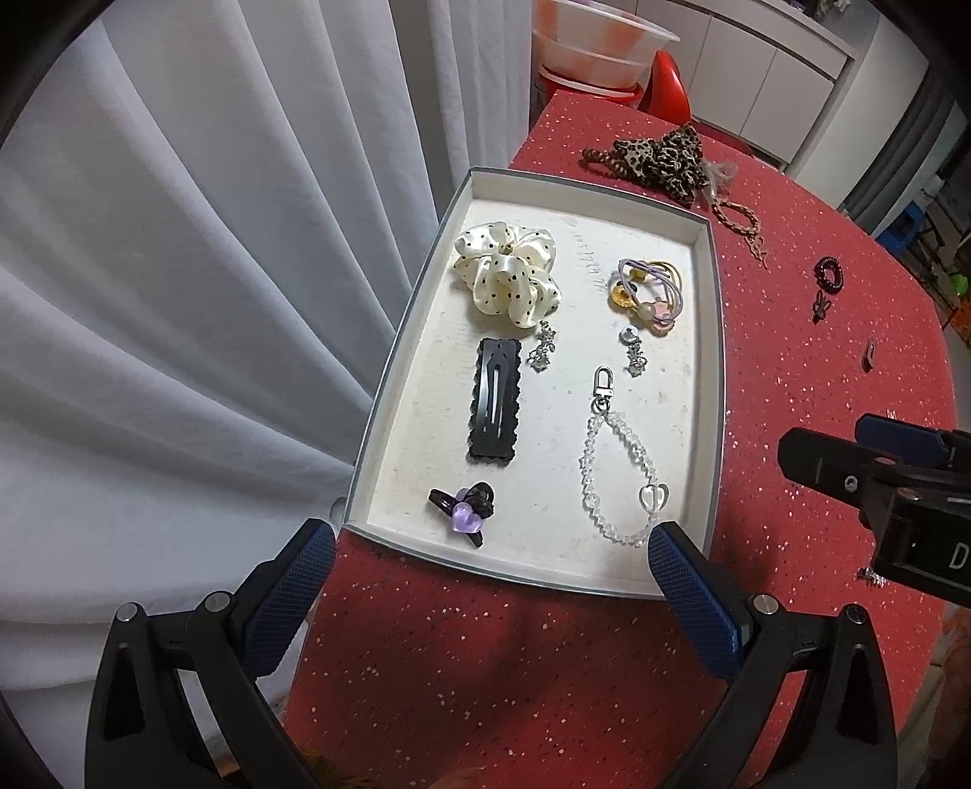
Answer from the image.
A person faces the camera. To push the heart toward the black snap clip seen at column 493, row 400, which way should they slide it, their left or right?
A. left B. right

B

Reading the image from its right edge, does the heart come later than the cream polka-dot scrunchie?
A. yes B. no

B

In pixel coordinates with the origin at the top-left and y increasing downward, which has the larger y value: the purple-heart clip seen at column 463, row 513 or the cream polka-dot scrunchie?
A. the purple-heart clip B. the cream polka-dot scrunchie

A

